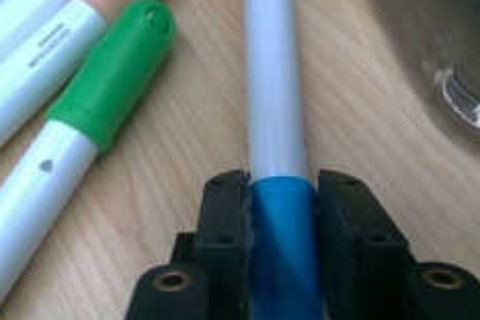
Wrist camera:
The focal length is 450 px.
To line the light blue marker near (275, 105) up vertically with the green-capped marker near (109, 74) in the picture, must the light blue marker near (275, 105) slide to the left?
yes
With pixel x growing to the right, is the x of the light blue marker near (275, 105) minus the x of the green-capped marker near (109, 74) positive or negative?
positive
